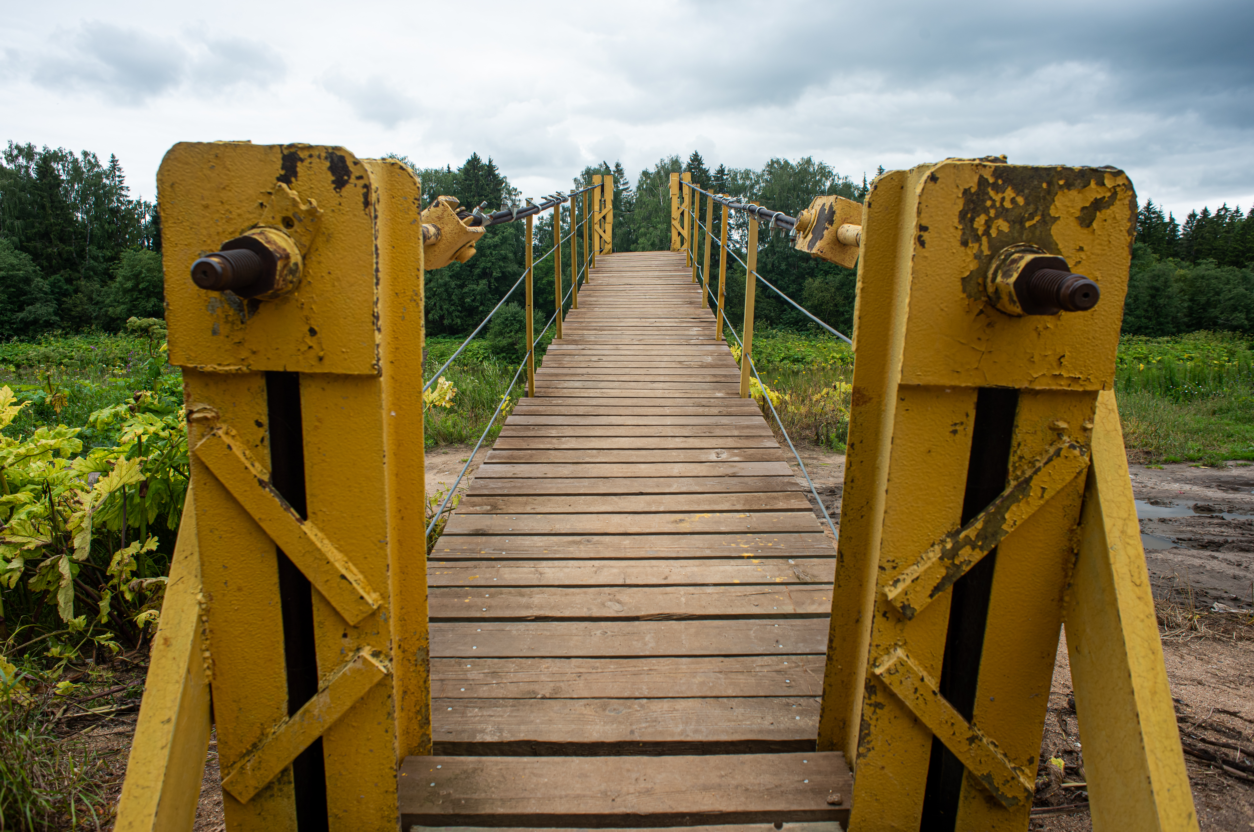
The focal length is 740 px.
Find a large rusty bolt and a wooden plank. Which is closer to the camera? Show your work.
Large rusty bolt: at (1037, 284), depth ~ 117.5 cm
Wooden plank: at (633, 572), depth ~ 246.7 cm
Compare the depths: 117.5 < 246.7
Closer: large rusty bolt
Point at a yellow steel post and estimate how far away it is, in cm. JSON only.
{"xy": [396, 462], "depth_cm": 151.7}
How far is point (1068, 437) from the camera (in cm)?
135.5
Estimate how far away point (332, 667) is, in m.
1.43
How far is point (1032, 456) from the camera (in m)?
1.37
